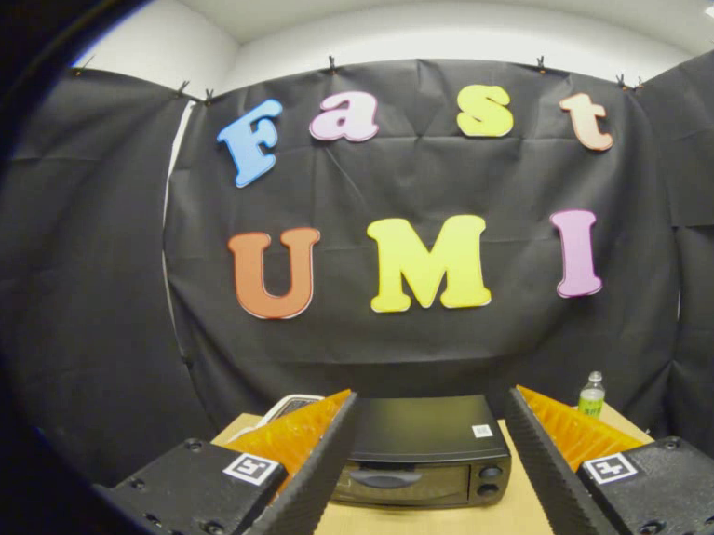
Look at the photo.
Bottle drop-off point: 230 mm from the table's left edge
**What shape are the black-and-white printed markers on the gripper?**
Square

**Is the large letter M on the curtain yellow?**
Yes, the letter M is yellow.

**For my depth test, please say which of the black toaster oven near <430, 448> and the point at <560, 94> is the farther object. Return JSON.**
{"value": "point at <560, 94>"}

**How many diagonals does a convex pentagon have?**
A convex pentagon has five diagonals.

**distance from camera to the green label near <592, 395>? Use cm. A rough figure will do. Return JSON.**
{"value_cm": 43}

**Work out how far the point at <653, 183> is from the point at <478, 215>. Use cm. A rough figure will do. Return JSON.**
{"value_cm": 73}

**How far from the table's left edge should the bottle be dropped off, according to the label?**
230 mm

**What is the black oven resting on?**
The black oven is resting on a light wooden-coloured table.

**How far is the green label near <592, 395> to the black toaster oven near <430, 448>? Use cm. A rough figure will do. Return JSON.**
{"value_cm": 39}

